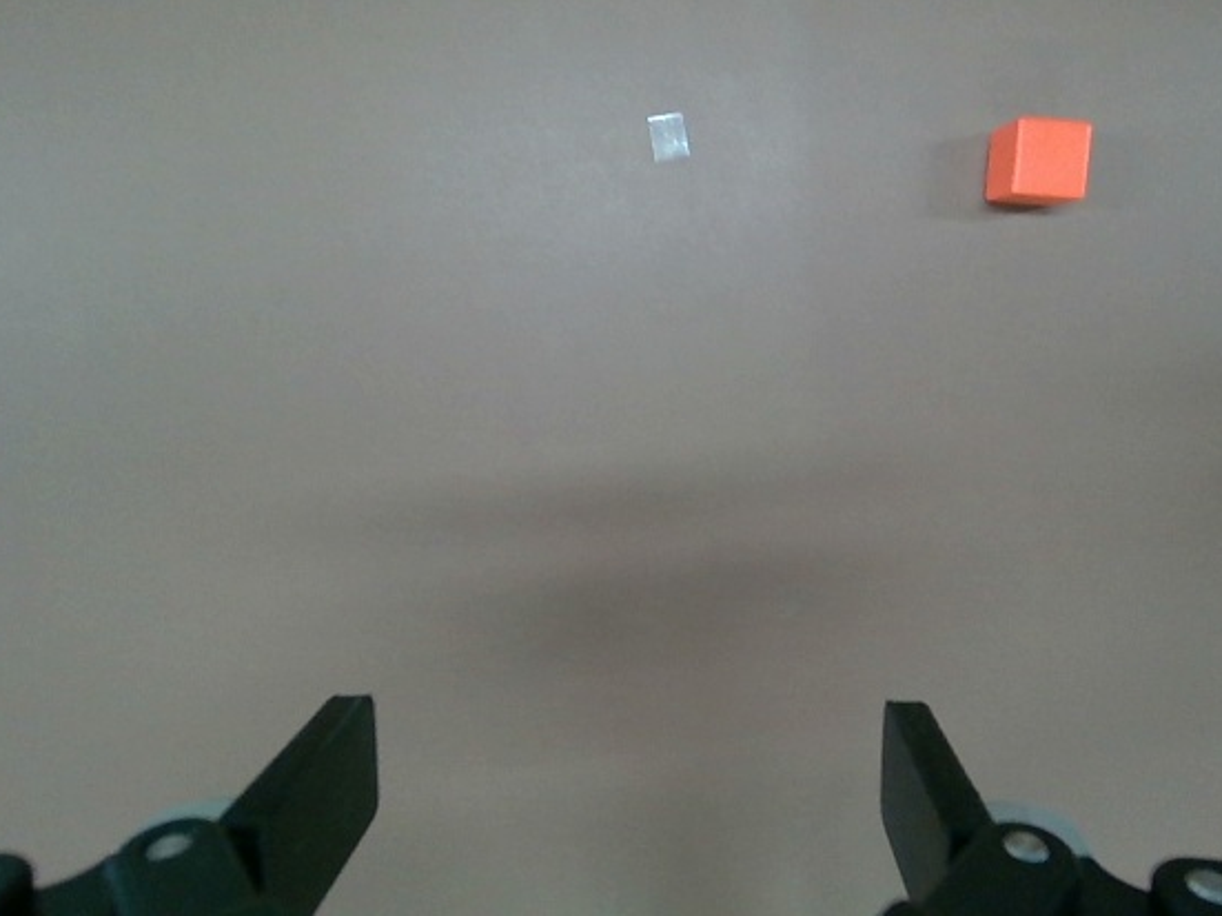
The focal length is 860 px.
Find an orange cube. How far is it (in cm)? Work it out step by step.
Position in the image: (1039, 163)
Edges: (990, 158), (1087, 167)
Size in the image = sqrt((1087 - 990)^2 + (167 - 158)^2) = 97 px
Physical size ≈ 6.0 cm
Depth = focal length * physical size / size in the image = 860 * 6.0 / 97 = 53.2 cm
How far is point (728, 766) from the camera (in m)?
0.64
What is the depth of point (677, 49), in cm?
57.4
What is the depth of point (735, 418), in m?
0.61
